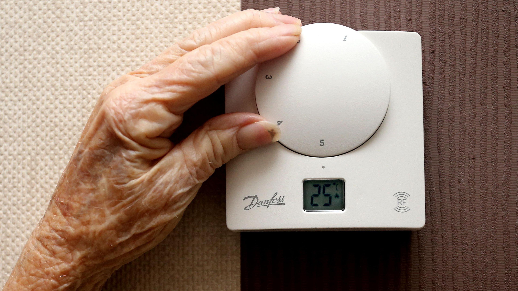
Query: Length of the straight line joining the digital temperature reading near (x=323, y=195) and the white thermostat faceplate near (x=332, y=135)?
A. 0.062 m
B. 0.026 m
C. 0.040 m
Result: B.
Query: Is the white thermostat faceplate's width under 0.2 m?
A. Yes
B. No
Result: A.
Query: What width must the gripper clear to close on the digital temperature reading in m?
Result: 0.018 m
